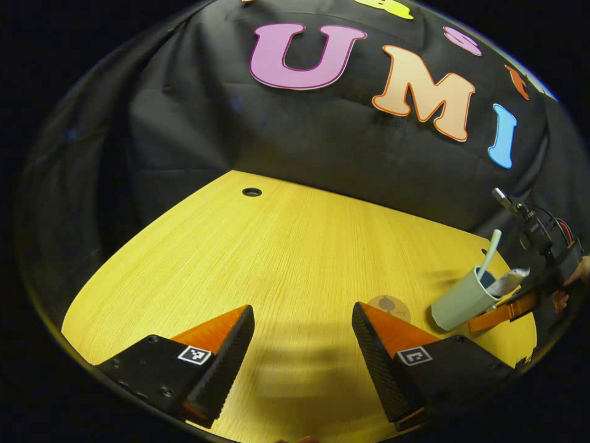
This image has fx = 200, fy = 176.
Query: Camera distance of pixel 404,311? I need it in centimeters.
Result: Around 26.1 cm.
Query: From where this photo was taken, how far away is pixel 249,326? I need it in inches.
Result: That's 5.0 in.
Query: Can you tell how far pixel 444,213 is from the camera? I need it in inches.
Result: The camera is 22.1 in from pixel 444,213.
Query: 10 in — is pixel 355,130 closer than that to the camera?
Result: No.
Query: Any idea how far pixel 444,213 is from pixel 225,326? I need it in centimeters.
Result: Approximately 75.1 cm.
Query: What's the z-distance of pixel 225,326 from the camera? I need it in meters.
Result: About 0.105 m.
